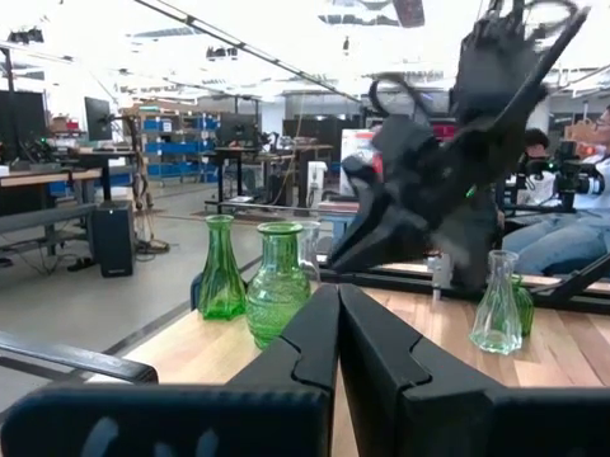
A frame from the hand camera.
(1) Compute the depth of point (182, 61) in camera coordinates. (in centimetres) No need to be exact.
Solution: Roughly 513 cm.
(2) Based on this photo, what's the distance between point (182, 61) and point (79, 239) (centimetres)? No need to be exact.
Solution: Roughly 262 cm.
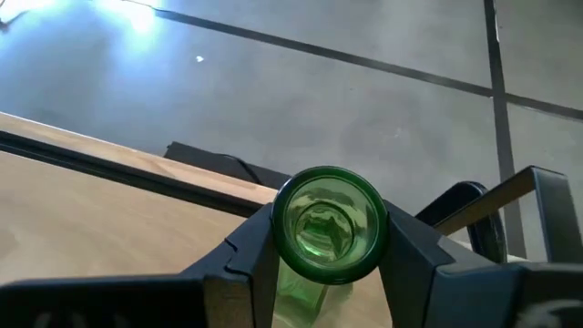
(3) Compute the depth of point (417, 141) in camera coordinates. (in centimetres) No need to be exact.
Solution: Roughly 143 cm.
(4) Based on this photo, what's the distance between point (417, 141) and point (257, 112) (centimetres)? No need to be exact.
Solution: Roughly 79 cm.
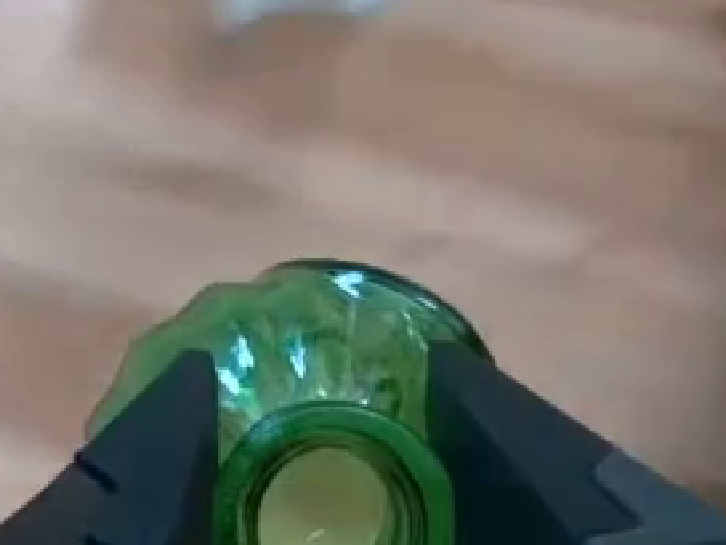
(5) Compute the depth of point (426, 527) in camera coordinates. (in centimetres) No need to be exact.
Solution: Roughly 9 cm.
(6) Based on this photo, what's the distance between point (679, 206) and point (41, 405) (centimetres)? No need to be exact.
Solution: Roughly 17 cm.
